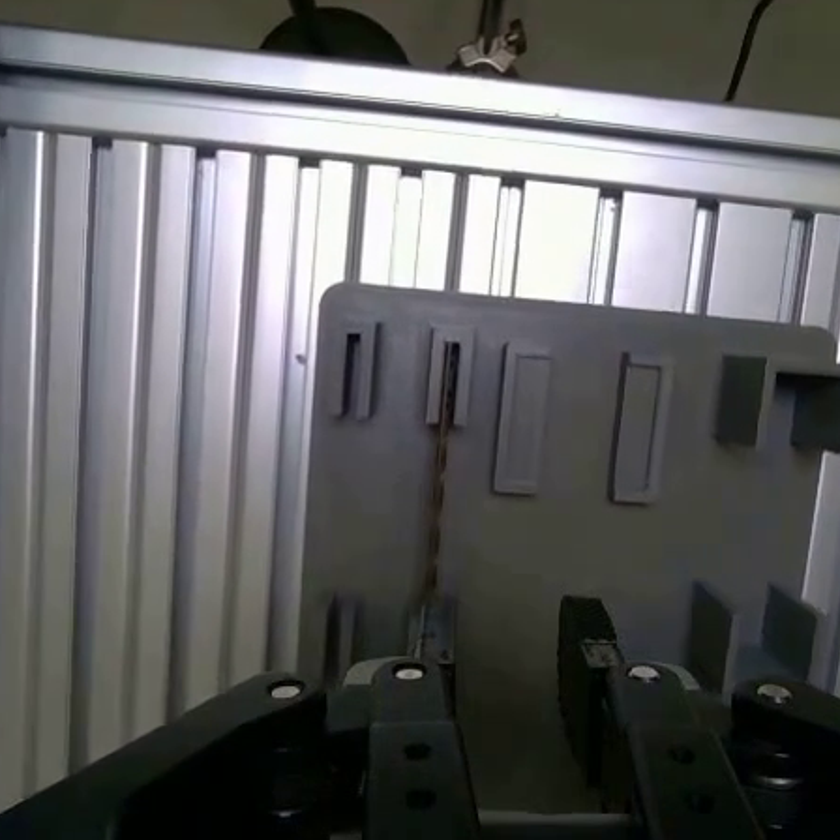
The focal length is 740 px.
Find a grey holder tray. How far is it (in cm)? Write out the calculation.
Position in the image: (636, 450)
Endpoints: (306, 536), (802, 579)
Span in pixels = √((802 - 306)² + (579 - 536)²) = 498 px
Actual span ≈ 20.5 cm
Distance = focal length × actual span / span in pixels = 740 × 20.5 / 498 = 30.5 cm
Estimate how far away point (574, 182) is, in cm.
29.1
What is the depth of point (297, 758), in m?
0.104
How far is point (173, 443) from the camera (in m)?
0.295
